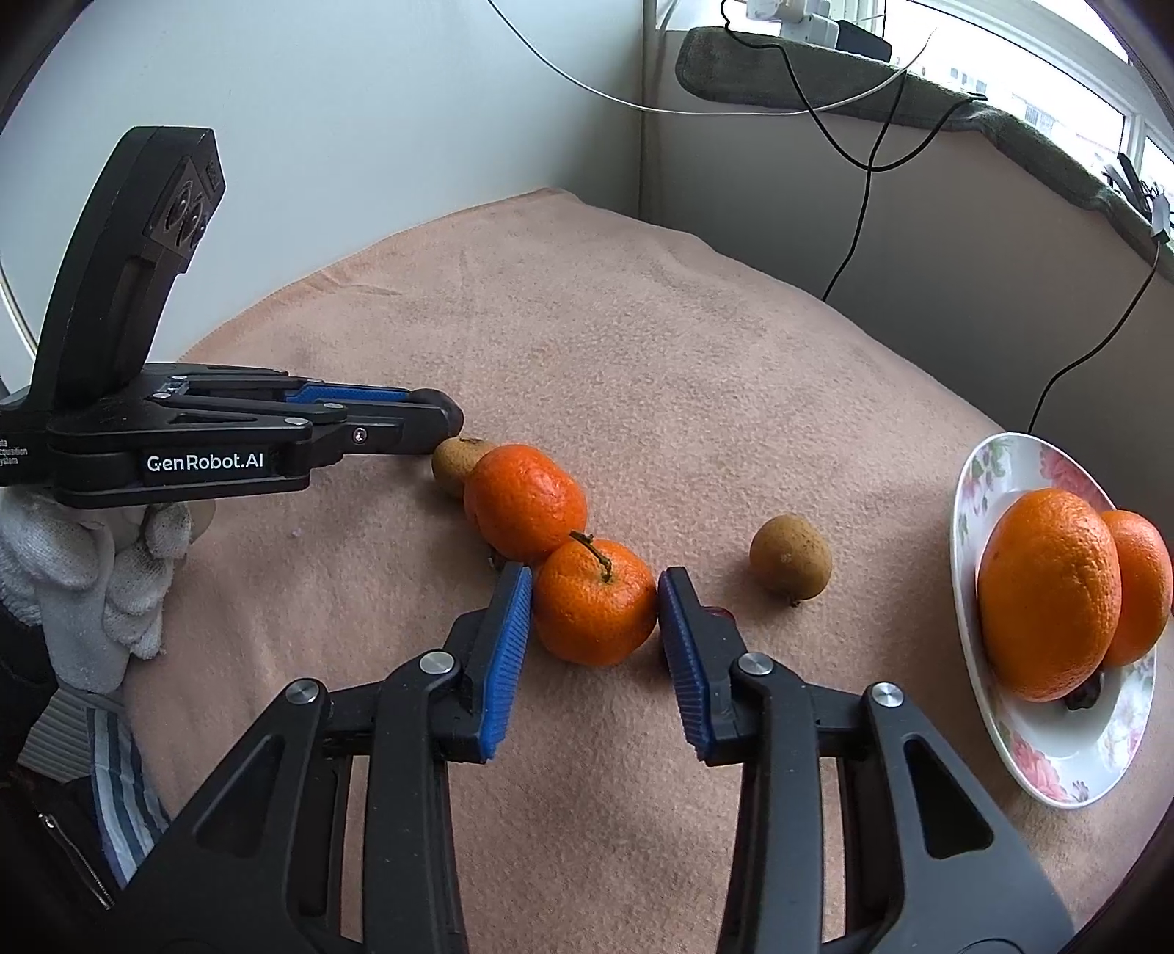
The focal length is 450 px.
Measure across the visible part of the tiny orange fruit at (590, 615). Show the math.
Real size ≈ 3.6 cm
Edge pixels: (578, 663), (611, 541)
Size in pixels = √((611 - 578)² + (663 - 541)²) = 126 px
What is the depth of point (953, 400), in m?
0.21
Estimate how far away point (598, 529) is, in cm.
16.2
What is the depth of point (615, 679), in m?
0.13
